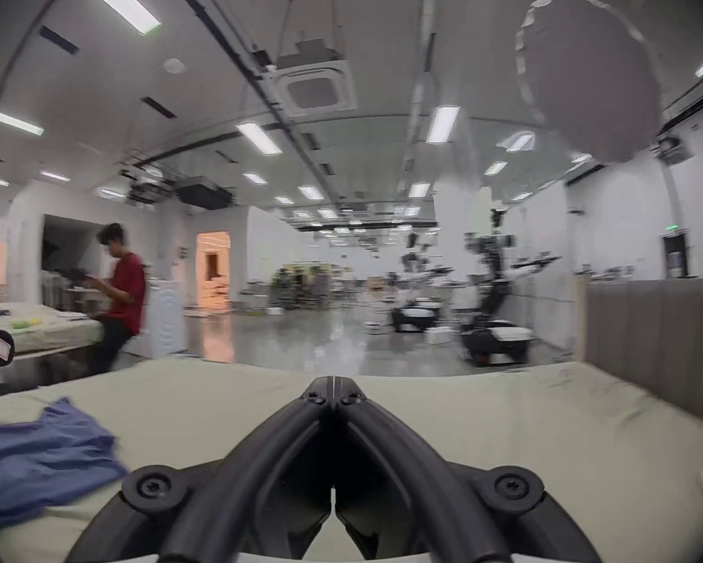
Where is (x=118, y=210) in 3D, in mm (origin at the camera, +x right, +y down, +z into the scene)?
(-6395, -1928, 5054)

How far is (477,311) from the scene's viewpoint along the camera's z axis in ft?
8.106

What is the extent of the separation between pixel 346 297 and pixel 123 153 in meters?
7.364

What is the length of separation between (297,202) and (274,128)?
142.49 inches

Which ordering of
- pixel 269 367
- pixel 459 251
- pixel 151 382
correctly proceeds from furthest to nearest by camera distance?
pixel 459 251
pixel 269 367
pixel 151 382

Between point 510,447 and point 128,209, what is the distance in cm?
861.0

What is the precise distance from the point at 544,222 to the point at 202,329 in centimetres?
544.6

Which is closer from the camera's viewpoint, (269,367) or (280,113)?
(269,367)

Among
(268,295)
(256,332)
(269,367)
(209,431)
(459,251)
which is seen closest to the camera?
(209,431)

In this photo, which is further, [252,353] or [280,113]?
[280,113]

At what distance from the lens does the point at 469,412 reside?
64.4cm

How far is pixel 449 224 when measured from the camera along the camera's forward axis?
19.634 feet

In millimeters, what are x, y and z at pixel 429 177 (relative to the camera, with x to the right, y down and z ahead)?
(2255, -2920, 6818)

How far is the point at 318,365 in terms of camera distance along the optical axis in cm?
261.1

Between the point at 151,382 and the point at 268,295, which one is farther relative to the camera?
the point at 268,295

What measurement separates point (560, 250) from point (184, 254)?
28.581ft

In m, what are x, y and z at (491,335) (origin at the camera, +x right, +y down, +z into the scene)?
(1.303, 0.505, 2.186)

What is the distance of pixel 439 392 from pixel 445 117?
14.310 feet

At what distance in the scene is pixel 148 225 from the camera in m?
6.128

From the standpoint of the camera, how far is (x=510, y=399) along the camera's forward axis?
675 millimetres

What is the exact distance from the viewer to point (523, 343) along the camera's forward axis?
211.9 cm

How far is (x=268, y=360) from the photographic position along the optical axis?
8.764 ft

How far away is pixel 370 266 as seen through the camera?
754.9cm
